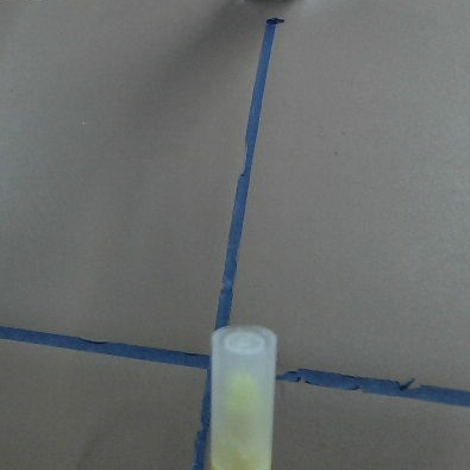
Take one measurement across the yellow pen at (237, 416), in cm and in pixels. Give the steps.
Actual size ≈ 1.6 cm
Edges: (210, 415), (272, 418)
Size in pixels = √((272 - 210)² + (418 - 415)²) = 62 px
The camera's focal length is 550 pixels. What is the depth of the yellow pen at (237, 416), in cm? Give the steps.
Depth = focal length × actual size / size in pixels = 550 × 1.6 / 62 = 14.2 cm
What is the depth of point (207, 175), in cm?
47.9
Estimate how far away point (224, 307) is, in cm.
41.8
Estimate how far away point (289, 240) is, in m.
0.43
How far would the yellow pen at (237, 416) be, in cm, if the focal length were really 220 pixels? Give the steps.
Depth = focal length × actual size / size in pixels = 220 × 1.6 / 62 = 5.7 cm
